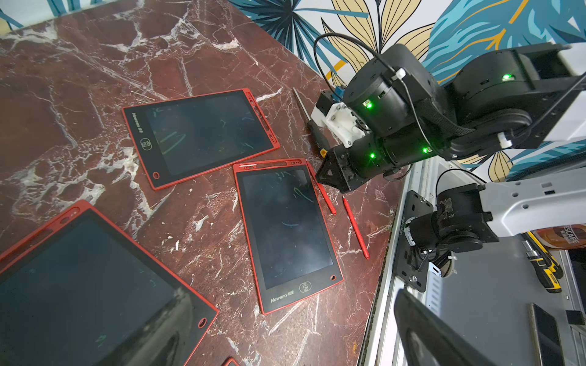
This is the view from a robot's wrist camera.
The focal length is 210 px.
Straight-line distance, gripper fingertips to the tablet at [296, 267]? Right now, the tablet at [296, 267] is 9.6 in from the gripper tips.
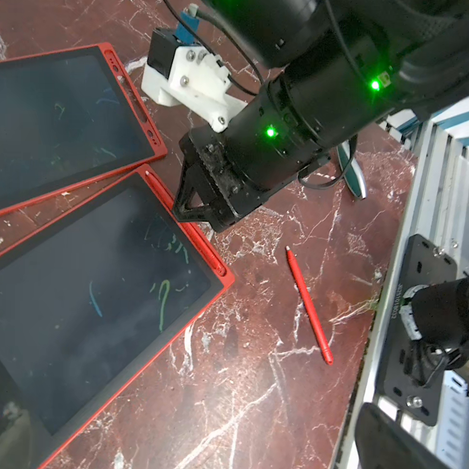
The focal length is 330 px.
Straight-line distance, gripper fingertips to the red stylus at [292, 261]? Right now, the red stylus at [292, 261] is 11.0 in from the gripper tips.
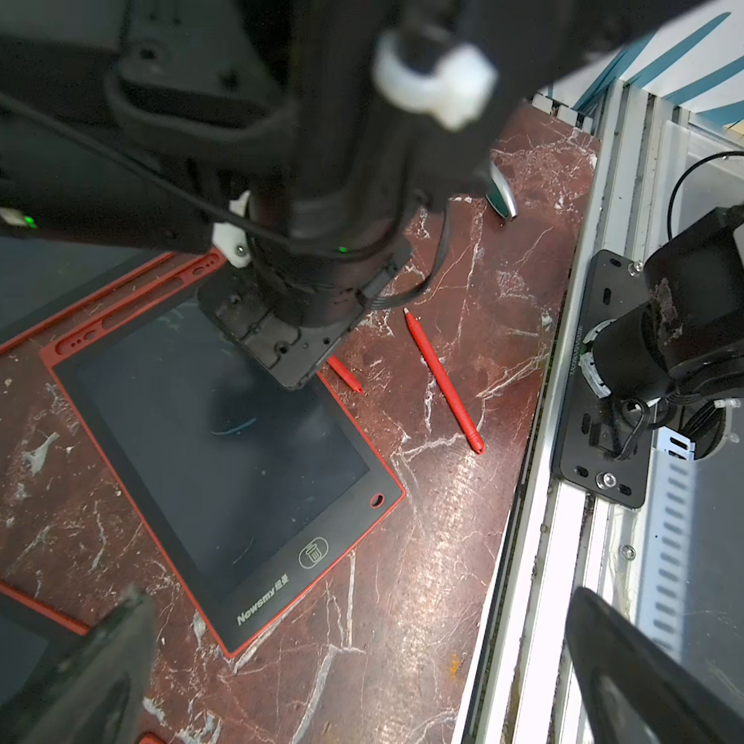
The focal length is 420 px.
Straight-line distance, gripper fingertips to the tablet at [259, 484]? Right now, the tablet at [259, 484] is 7.7 in from the gripper tips.
